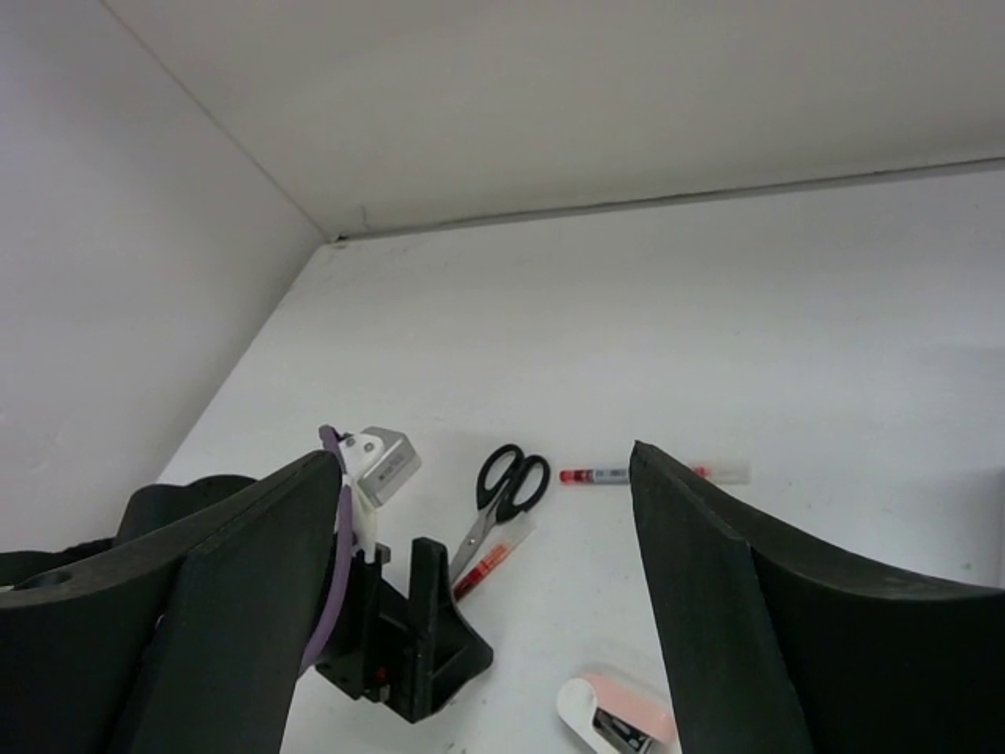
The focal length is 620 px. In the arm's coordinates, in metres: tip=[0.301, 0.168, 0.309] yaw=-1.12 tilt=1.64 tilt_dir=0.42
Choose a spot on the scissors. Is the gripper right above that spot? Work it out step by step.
Scissors: pixel (500, 503)
Going straight down, the gripper lands at: (735, 745)
Gap right in the picture ≈ -0.135 m
Gap up in the picture ≈ 0.185 m
Picture right, in the arm's axes = (cos(yaw), sin(yaw)) = (cos(-1.12), sin(-1.12)) = (0.436, -0.900)
Picture up, in the arm's axes = (-sin(yaw), cos(yaw)) = (0.900, 0.436)
Move = gap right × picture right + gap up × picture up = -0.135 × (0.436, -0.900) + 0.185 × (0.900, 0.436) = (0.108, 0.202) m
Goal = tip + move = (0.301, 0.168) + (0.108, 0.202) = (0.409, 0.370) m
Distance to move = √(0.108² + 0.202²) = 0.229 m
Lined up (within 0.02 m)? 0.229 ≥ 0.02, so no
